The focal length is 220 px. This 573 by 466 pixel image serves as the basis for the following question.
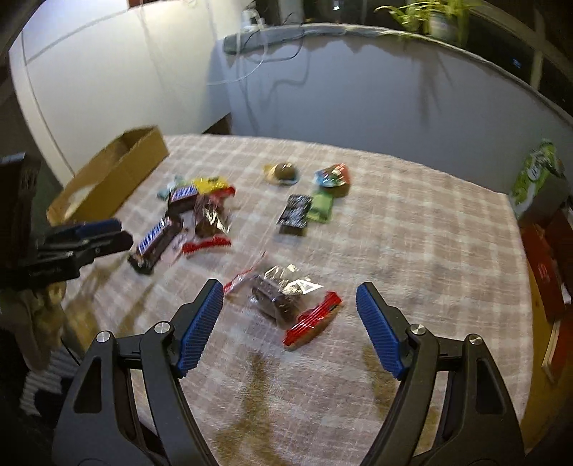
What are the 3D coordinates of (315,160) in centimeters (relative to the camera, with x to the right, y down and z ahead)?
(3.9, -9.1, 29.6)

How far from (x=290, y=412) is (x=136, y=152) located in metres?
0.399

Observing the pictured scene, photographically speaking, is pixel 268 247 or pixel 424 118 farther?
pixel 424 118

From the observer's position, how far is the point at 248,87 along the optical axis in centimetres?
68.6

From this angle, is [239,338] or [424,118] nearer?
[239,338]

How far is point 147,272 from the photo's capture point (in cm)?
20.5

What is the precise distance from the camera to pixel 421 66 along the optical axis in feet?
1.318

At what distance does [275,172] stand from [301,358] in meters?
0.214

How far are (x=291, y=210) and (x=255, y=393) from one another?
0.578 ft

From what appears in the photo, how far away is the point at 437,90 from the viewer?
16.84 inches

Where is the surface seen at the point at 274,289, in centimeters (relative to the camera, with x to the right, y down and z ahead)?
(-1.0, 4.7, 15.9)

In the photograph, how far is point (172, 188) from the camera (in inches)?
11.38

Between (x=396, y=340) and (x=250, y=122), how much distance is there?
0.890 meters

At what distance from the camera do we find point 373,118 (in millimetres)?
596

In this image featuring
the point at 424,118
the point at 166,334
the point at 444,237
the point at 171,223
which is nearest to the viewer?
the point at 166,334

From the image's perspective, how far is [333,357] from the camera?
0.142 meters

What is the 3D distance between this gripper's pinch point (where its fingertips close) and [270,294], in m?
0.035

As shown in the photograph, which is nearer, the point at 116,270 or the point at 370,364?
the point at 370,364

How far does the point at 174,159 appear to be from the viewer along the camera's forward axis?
350mm

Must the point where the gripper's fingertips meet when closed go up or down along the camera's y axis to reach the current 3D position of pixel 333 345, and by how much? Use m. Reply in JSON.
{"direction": "down", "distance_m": 0.054}

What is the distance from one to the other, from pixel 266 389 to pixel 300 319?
0.062 metres

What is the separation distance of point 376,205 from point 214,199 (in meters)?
0.179

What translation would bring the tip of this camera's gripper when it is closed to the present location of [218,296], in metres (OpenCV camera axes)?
(-0.036, 0.000, -0.024)

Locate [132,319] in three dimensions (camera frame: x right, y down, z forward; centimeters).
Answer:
(-15.8, 9.5, 16.9)

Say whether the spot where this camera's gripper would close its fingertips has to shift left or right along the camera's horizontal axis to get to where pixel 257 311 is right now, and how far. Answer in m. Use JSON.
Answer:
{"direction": "left", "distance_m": 0.026}

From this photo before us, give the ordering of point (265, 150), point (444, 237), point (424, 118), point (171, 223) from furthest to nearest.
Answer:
point (424, 118) → point (265, 150) → point (171, 223) → point (444, 237)

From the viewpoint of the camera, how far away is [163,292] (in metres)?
0.189
